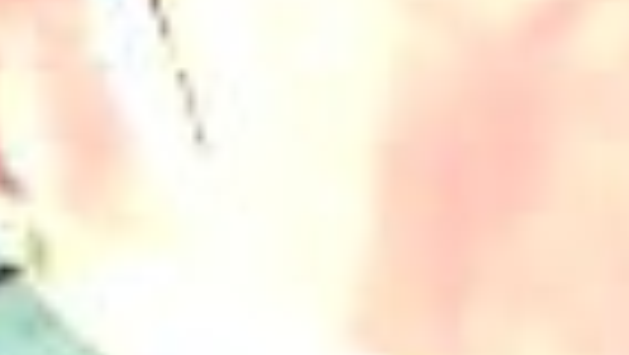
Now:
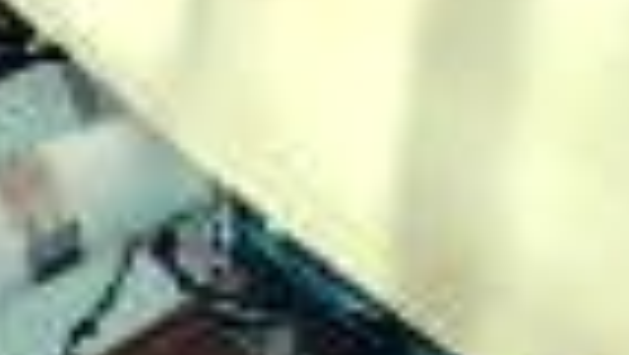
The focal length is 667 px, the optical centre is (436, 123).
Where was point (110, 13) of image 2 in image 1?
[93, 302]
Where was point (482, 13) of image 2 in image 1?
out of view
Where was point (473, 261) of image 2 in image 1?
out of view
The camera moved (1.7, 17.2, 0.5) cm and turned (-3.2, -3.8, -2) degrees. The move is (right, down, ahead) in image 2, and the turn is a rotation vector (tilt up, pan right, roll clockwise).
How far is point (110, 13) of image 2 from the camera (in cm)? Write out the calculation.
In image 1: (93, 302)
Lens distortion: too large to triangulate
Depth by eye: about 44.5 cm
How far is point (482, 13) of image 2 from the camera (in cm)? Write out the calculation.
In image 1: out of view, so can't triangulate
Depth by eye: about 25.1 cm
